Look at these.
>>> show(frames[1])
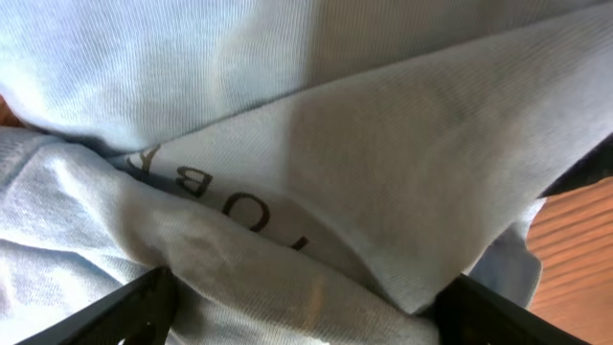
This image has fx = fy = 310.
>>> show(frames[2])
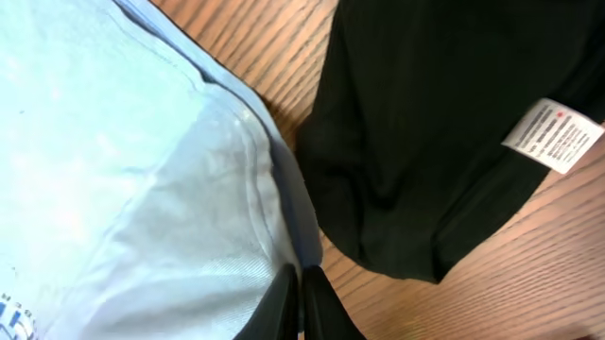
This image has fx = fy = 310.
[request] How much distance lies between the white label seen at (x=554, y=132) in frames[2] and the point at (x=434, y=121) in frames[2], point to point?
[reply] 5.7 cm
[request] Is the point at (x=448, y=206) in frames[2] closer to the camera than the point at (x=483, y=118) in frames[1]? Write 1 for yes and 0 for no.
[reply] 0
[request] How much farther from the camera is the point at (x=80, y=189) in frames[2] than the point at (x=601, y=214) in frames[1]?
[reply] 9.8 cm
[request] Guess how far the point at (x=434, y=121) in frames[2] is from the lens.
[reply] 14.1 cm
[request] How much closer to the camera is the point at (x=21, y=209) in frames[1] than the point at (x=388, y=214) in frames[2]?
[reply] 6.5 cm
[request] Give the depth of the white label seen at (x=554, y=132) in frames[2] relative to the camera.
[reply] 14.2 cm
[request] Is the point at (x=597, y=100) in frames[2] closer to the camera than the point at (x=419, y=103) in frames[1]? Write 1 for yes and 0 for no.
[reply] 0
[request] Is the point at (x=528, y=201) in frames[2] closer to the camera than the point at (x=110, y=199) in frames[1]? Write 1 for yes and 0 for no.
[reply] 0
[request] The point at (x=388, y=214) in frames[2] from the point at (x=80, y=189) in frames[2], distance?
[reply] 23.8 cm
